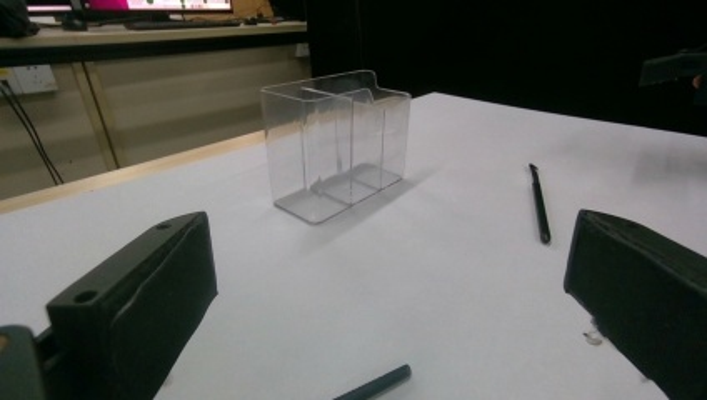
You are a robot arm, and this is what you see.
- Measure the straight-line distance from the spot at pixel (350, 307) to the spot at pixel (255, 119).
A) 3580 mm
B) 1171 mm
C) 1700 mm
D) 2467 mm
- C
- What's the camera depth reading for the spot at pixel (350, 307)?
A) 106 mm
B) 26 mm
C) 213 mm
D) 52 mm
- C
- I want to know how far the spot at pixel (267, 365) is from the spot at pixel (451, 247).
A) 265 mm
B) 153 mm
- B
- Measure how far the spot at pixel (164, 240) and the spot at pixel (436, 95) are from each other.
A) 1210 mm
B) 233 mm
C) 403 mm
D) 699 mm
- D
- Would you say the spot at pixel (164, 240) is behind the spot at pixel (436, 95), depth-wise, from the camera's view?
A) Yes
B) No
- B
- Tell me the distance from the camera to the spot at pixel (451, 247).
A) 471 mm
B) 87 mm
C) 268 mm
D) 152 mm
- C
